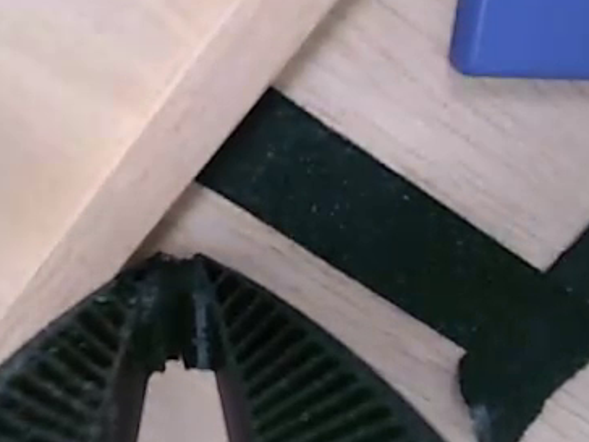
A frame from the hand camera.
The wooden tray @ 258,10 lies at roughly 10.3 centimeters from the camera.
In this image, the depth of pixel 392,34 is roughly 10.7 centimeters.
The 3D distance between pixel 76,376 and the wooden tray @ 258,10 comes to 5.6 centimeters.
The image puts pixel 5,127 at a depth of 10.7 centimeters.
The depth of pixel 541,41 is 10.1 centimeters.
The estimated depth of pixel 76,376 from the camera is 9.6 centimeters.
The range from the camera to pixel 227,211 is 11.7 centimeters.
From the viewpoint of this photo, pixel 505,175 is 11.9 centimeters away.
